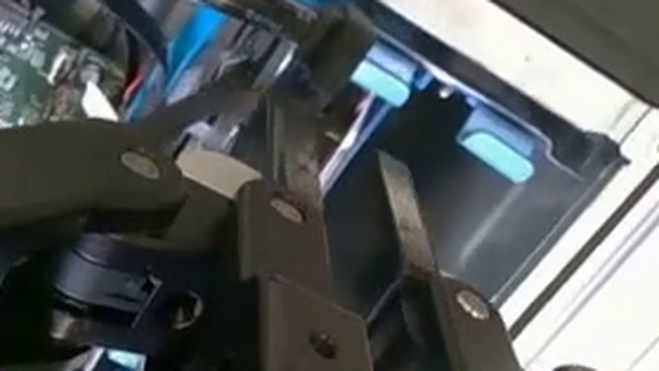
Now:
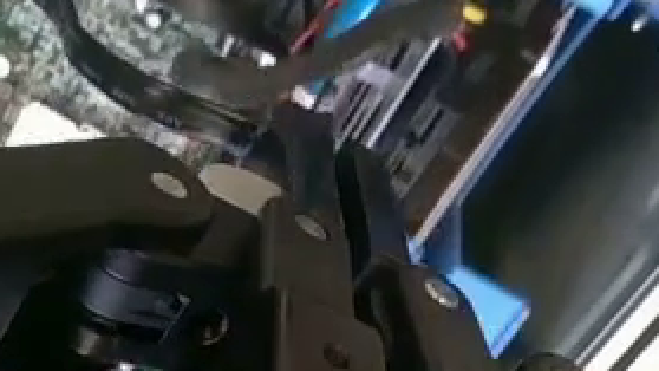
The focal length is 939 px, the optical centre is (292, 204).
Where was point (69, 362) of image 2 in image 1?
on the gripper
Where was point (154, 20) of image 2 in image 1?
out of view
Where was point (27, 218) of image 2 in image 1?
on the gripper
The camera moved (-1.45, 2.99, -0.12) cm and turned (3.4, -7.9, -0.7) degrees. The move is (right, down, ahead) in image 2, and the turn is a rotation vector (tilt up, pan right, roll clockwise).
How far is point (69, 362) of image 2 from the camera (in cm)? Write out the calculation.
In image 1: it moves with the camera, so can't triangulate
Depth ≈ 10.7 cm
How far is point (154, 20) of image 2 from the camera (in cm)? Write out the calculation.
In image 1: out of view, so can't triangulate
Depth ≈ 34.3 cm
